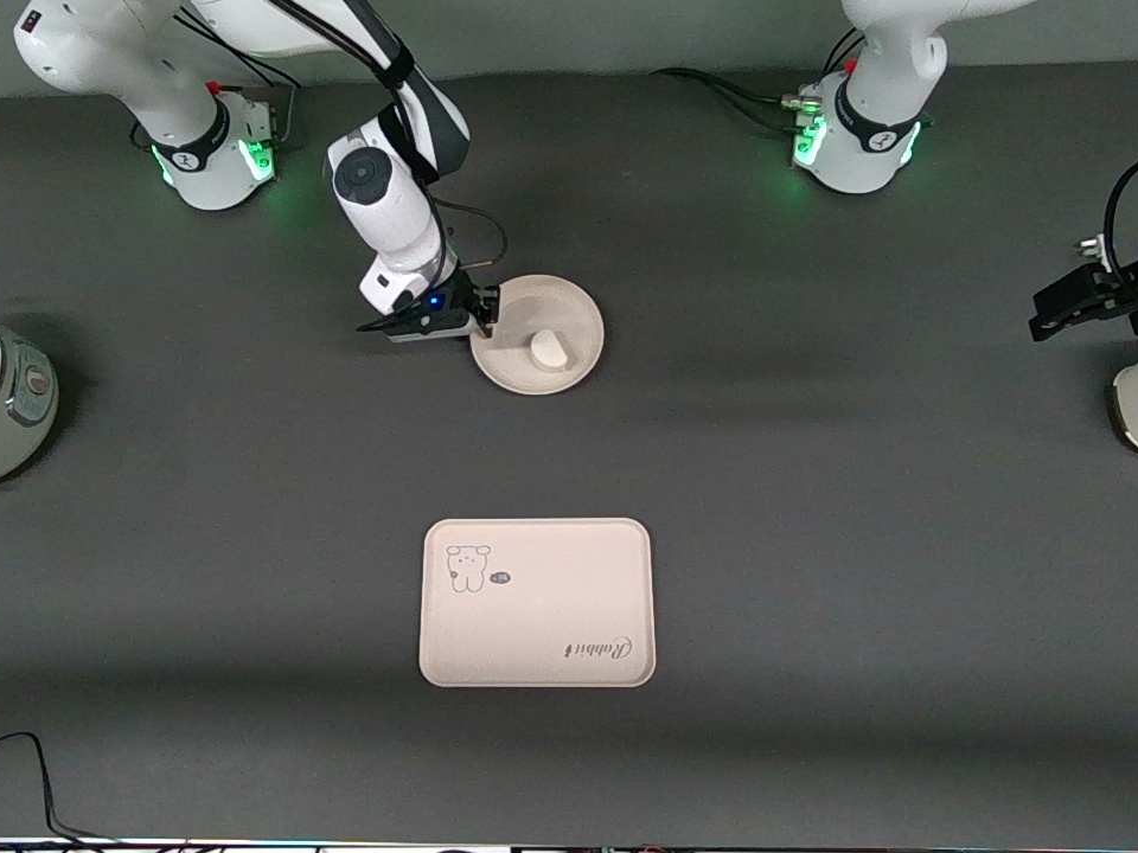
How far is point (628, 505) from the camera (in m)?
1.067
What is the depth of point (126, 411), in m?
1.148
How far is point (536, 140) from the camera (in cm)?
127.7
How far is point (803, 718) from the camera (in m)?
0.960
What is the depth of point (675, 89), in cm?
131.1
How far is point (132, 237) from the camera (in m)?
1.258
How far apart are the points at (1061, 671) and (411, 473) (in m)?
0.872
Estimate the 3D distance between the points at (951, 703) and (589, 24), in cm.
112.1
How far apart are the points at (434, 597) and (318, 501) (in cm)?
21.7
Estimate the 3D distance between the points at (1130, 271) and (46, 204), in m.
1.454
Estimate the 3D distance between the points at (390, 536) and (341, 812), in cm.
34.6
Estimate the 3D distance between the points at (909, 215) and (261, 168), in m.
1.037
